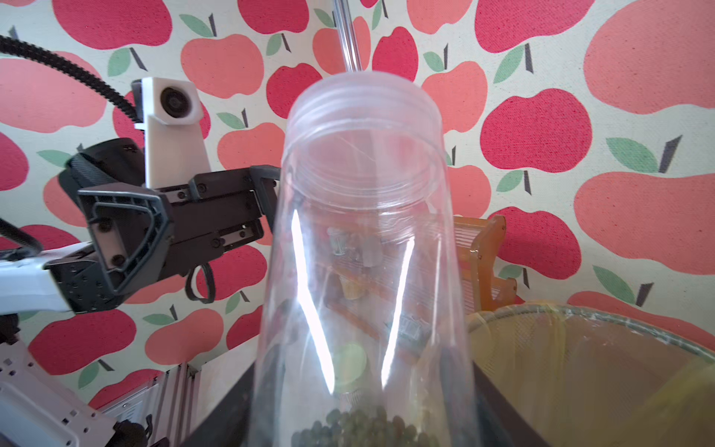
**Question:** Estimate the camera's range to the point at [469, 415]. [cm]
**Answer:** The camera is 7.0 cm from the point at [469, 415].

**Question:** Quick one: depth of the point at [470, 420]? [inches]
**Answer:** The point at [470, 420] sits about 2.7 in away.

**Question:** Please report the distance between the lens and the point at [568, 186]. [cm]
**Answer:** I'd estimate 43.5 cm.

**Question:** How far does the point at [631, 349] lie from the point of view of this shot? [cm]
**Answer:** 22.7 cm from the camera.

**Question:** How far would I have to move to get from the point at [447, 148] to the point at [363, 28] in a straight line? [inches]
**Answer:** It's about 17.2 in.

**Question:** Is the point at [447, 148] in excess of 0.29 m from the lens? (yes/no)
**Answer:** Yes.

